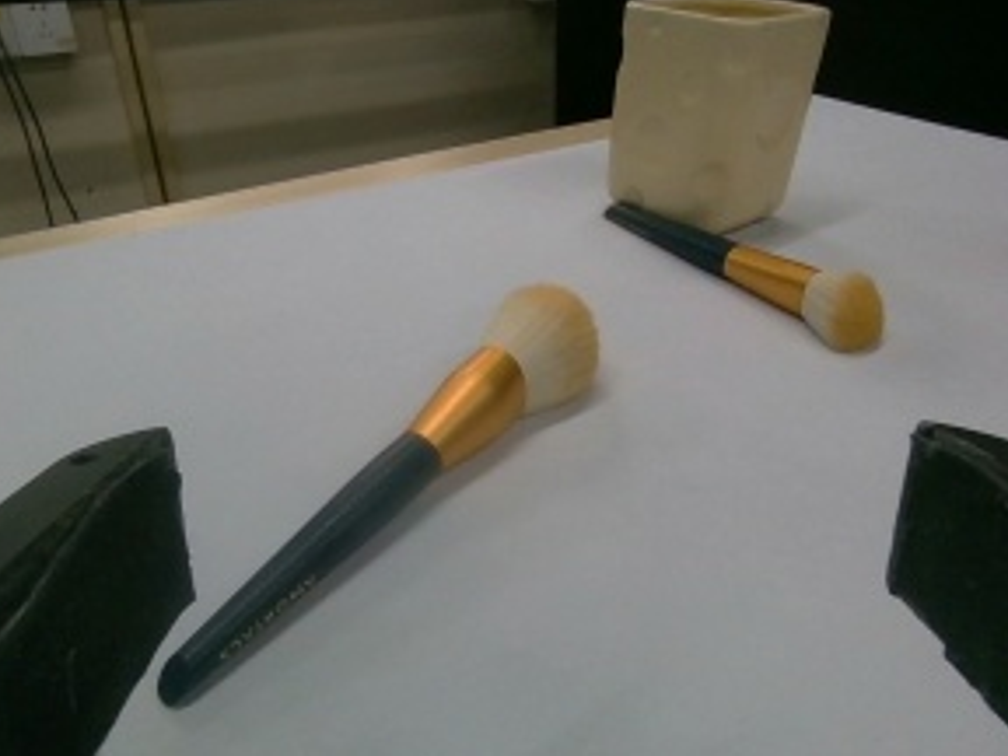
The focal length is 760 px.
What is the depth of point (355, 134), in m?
1.610
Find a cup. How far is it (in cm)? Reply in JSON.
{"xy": [722, 50], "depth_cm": 34.9}
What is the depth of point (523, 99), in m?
1.802
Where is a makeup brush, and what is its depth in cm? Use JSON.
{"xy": [530, 365], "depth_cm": 25.7}
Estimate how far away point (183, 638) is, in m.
0.195
